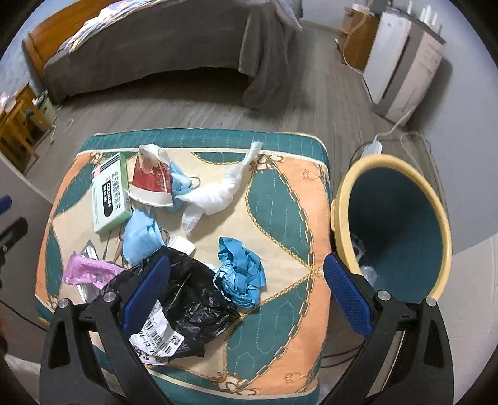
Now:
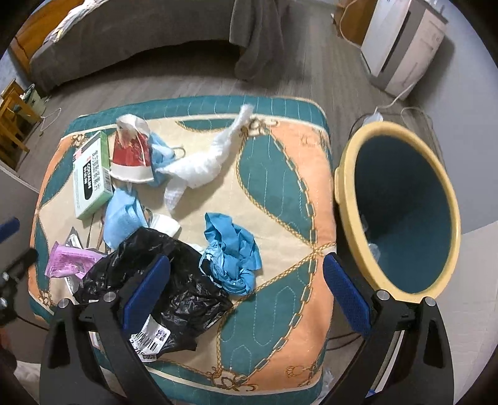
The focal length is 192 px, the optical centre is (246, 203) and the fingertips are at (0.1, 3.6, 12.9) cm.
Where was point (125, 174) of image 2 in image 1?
[146, 197]
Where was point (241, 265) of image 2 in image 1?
[248, 282]
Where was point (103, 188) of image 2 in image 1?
[124, 208]
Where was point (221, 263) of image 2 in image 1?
[232, 280]
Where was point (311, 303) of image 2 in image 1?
[308, 317]
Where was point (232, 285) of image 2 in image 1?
[241, 299]
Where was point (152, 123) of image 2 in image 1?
[169, 151]
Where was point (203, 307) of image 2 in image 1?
[214, 317]
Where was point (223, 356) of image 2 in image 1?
[228, 362]
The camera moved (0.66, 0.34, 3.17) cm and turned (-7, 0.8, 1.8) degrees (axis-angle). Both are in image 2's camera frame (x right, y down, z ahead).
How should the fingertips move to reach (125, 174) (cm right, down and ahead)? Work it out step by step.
In image 1: (146, 197)
Lens distortion: too large to triangulate
Depth by eye ≈ 18.7 cm
Right of the camera ≈ -13.9 cm
Down from the camera ≈ -3.4 cm
Offset = (right, down, depth) - fingertips = (-13.9, -3.4, 18.7) - (0.1, 3.6, 12.9) = (-14.0, -7.0, 5.8) cm
Would closing now pinch that exact spot? no
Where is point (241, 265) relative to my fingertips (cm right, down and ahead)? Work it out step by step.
In image 1: (248, 282)
Lens distortion: small
Corrected for the turn = (248, 282) rotated by (7, -0.8, -1.8) degrees = (247, 256)
Parallax in y = 256 - 265 = -9 px, too small to triangulate
Depth by eye ≈ 15.9 cm
Right of the camera ≈ -0.5 cm
Down from the camera ≈ 5.3 cm
Offset = (right, down, depth) - fingertips = (-0.5, 5.3, 15.9) - (0.1, 3.6, 12.9) = (-0.6, 1.7, 3.0) cm
Would closing now pinch that exact spot? no
